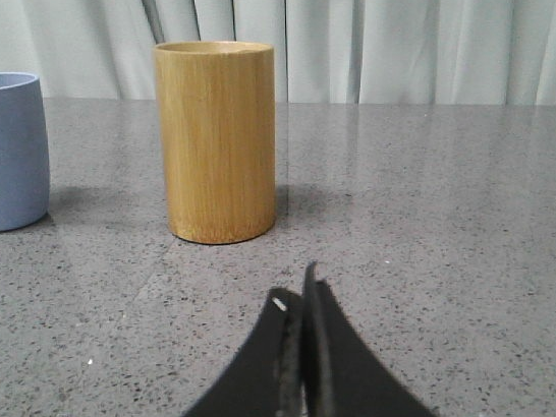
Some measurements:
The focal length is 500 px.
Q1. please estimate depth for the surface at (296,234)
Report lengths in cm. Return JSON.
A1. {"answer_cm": 36.3}

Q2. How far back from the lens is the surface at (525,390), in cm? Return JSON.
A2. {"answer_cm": 22.4}

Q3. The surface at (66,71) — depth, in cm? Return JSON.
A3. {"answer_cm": 79.0}

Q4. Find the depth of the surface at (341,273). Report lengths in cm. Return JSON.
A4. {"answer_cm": 31.5}

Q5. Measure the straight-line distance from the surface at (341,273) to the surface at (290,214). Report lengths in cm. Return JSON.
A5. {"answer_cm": 9.4}

